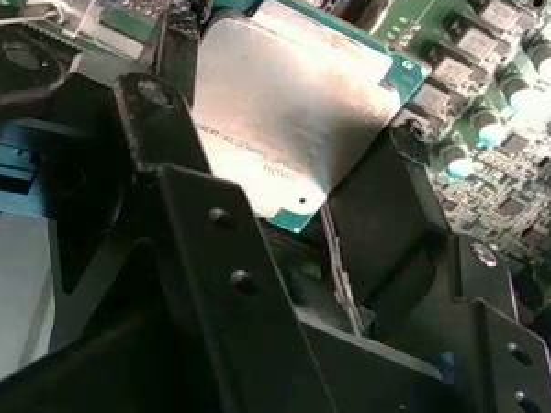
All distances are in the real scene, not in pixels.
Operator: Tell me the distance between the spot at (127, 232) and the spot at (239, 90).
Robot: 5.8 cm
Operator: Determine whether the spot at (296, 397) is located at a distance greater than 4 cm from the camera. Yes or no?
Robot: Yes
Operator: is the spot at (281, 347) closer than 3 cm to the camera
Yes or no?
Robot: No
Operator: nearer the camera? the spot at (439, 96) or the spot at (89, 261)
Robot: The spot at (89, 261)
